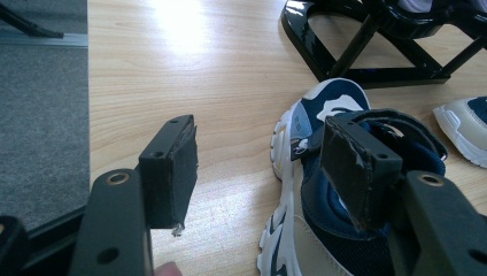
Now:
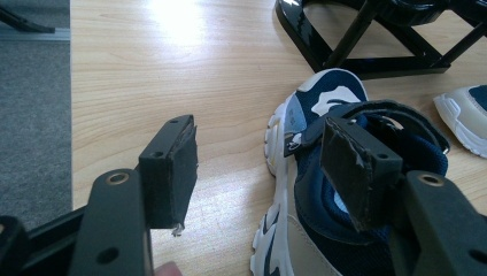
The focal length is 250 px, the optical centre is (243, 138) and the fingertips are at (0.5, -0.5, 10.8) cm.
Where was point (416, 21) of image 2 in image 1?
[416, 34]
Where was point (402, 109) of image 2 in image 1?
[402, 118]
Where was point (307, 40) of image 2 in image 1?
[311, 50]
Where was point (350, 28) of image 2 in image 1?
[354, 40]
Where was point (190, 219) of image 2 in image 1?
[200, 218]
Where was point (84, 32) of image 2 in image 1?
[101, 40]
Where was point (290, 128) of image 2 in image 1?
[295, 134]
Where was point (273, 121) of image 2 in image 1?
[279, 127]
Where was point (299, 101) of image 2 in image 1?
[304, 109]
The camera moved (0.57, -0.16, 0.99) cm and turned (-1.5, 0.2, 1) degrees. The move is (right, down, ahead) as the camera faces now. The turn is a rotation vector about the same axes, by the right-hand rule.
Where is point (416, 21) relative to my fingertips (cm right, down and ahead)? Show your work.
In image 1: (416, 34)
Lens distortion: small
With the camera's turn undone = (416, 34) rotated by (1.5, -0.2, -1) degrees = (415, 23)
Shift in y = 23 - 21 = 2 px, too small to triangulate
Estimated depth ≈ 24.0 cm
Right of the camera ≈ 16.8 cm
Down from the camera ≈ -11.3 cm
From the fingertips = (right, down, depth) - fingertips = (16.8, -11.3, 24.0) - (0.5, -0.5, 10.8) = (16.3, -10.8, 13.2) cm
Between the fingers? no
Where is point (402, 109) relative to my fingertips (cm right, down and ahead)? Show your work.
In image 1: (402, 118)
Lens distortion: small
With the camera's turn undone = (402, 118) rotated by (1.5, -0.2, -1) degrees = (401, 109)
Shift in x = 401 - 402 = -1 px, too small to triangulate
Estimated depth ≈ 13.5 cm
Right of the camera = (x - centre x) × depth / focal length = (402 - 243) × 13.5 / 250 = 8.6 cm
Down from the camera = (y - centre y) × depth / focal length = (109 - 138) × 13.5 / 250 = -1.6 cm
From the fingertips = (right, down, depth) - fingertips = (8.6, -1.6, 13.5) - (0.5, -0.5, 10.8) = (8.1, -1.1, 2.7) cm
Between the fingers? no
